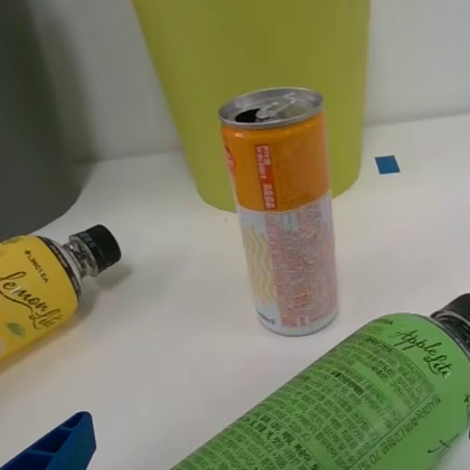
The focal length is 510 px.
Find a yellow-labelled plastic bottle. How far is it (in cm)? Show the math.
Position in the image: (17, 298)
Edge pixels: (3, 242), (57, 328)
Size in the image = √((57 - 3)² + (328 - 242)²) = 102 px
Physical size ≈ 6.2 cm
Depth = focal length × physical size / size in the image = 510 × 6.2 / 102 = 31.0 cm
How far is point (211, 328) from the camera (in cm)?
32.4
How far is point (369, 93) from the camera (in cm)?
54.9
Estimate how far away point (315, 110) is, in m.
0.238
